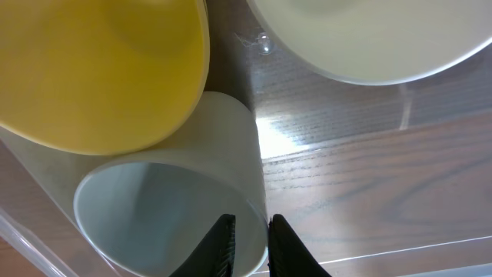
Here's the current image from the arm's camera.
* **fingertip line-up move for the yellow bowl @ x=139, y=37:** 59 millimeters to the left, 62 millimeters up.
* **depth of the yellow bowl @ x=139, y=37:** 138 millimeters.
* **required lateral move for the white cup @ x=154, y=197:** Left.
* **fingertip advance needed to reach the white cup @ x=154, y=197:** 41 millimeters.
